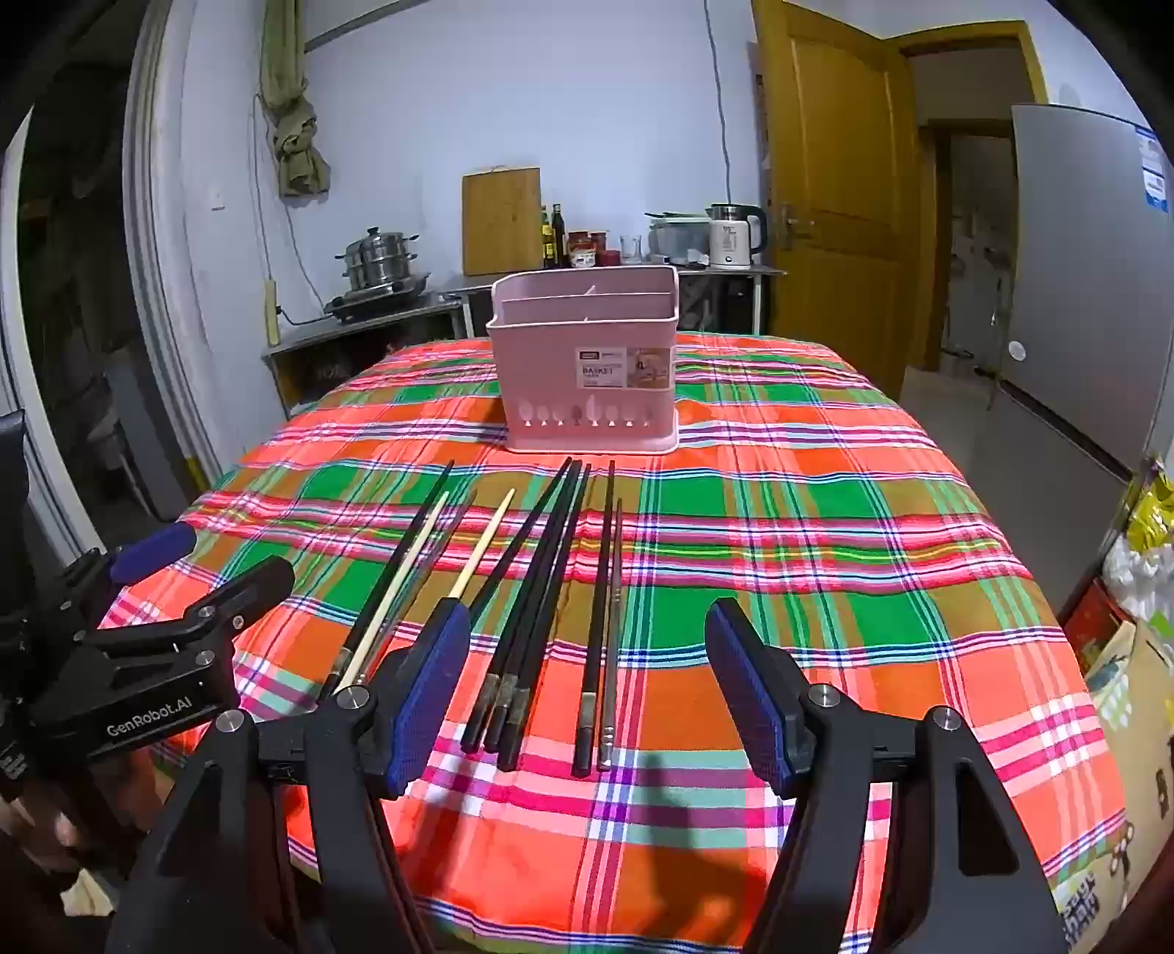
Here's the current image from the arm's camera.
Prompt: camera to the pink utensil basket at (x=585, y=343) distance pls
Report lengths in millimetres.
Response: approximately 322 mm

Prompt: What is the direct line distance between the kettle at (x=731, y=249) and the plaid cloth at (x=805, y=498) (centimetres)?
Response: approximately 136.4 cm

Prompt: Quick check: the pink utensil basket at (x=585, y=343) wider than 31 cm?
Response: no

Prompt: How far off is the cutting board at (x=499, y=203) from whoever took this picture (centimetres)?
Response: approximately 149.2 cm

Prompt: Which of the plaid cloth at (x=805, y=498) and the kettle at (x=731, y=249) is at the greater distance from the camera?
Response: the kettle

